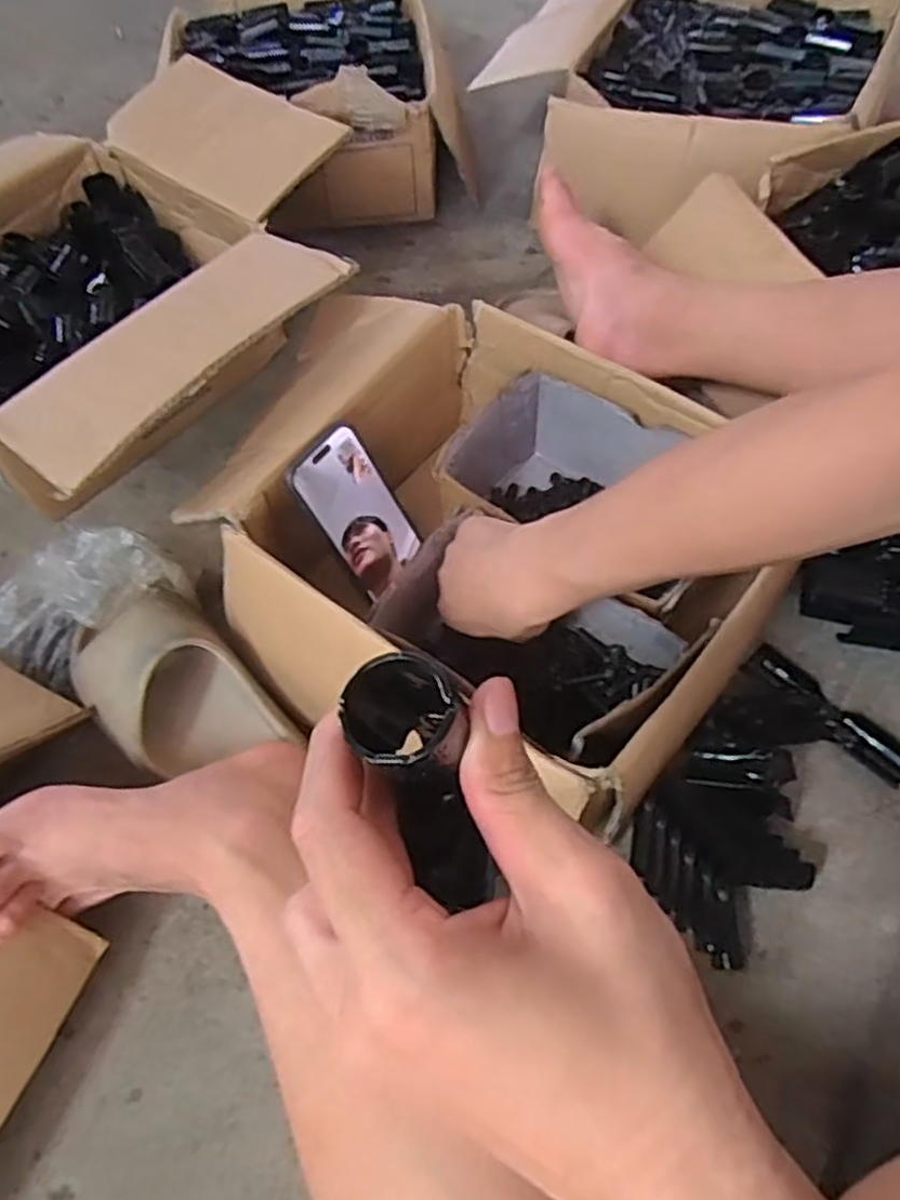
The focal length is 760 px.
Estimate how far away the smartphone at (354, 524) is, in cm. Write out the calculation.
Opposite edges: (307, 450), (395, 578)
Physical span across the line of sight ≈ 12.2 cm
Span in pixels = sqrt((395 - 307)^2 + (578 - 450)^2) = 155 px
Distance = focal length * physical span / span in pixels = 760 * 12.2 / 155 = 59.8 cm
